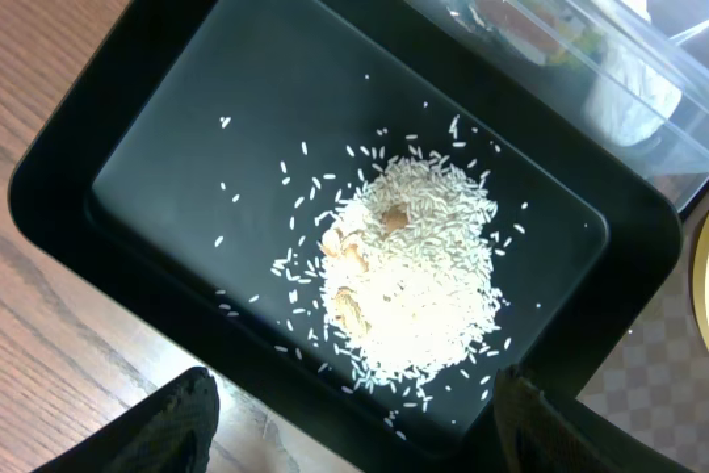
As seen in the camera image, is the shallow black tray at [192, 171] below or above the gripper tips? Above.
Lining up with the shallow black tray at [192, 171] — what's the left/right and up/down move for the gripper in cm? Left by 8.5cm, up by 0.4cm.
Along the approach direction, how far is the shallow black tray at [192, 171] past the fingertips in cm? 14.8cm.
